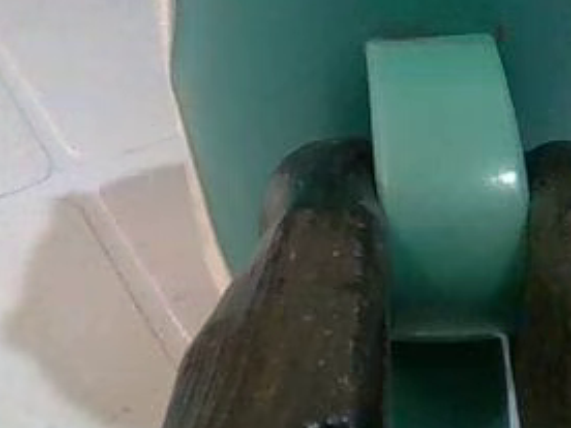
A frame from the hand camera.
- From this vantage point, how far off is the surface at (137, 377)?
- around 162 mm
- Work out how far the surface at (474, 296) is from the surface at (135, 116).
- around 168 mm
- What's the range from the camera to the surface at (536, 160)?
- around 87 mm
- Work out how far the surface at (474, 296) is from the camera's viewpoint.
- around 80 mm
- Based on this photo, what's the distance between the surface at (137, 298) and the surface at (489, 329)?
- around 107 mm
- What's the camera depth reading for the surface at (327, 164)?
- around 86 mm
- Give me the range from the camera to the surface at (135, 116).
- around 233 mm
